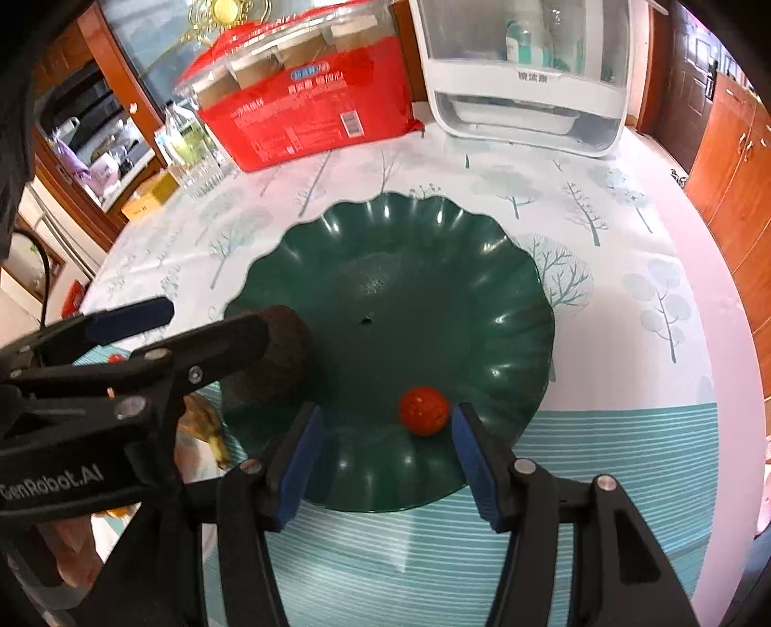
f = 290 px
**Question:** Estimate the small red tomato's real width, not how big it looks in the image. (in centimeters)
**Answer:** roughly 2.9 cm

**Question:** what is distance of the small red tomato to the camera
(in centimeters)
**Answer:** roughly 15.5 cm

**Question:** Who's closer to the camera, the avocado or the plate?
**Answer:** the avocado

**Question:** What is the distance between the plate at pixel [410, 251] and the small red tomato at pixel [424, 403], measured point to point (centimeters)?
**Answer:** roughly 12.5 cm

